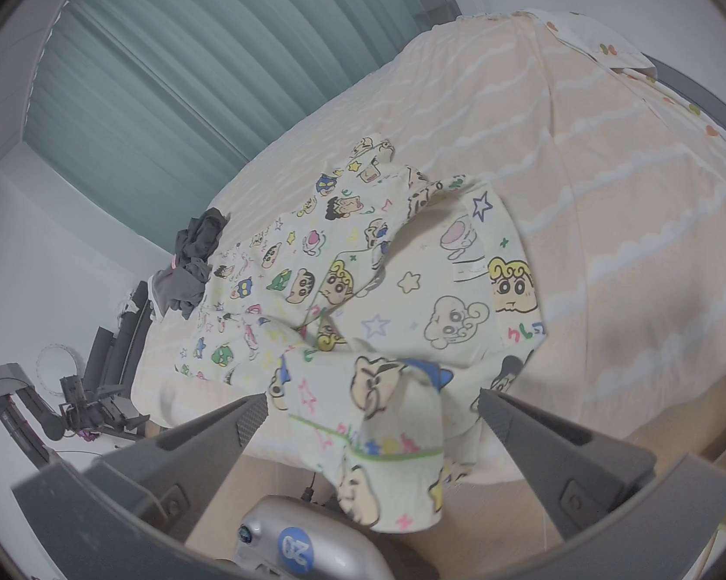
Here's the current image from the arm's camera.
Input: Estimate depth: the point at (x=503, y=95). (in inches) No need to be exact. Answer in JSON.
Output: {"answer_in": 9}
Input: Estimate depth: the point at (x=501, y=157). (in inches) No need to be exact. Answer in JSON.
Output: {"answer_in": 8}
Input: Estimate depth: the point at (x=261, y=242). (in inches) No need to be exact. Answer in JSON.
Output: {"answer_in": 17}
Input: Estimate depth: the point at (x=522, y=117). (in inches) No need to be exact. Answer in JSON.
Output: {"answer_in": 8}
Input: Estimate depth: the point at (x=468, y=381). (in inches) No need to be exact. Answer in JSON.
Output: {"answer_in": 5}
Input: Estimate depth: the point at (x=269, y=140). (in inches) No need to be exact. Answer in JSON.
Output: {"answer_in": 56}
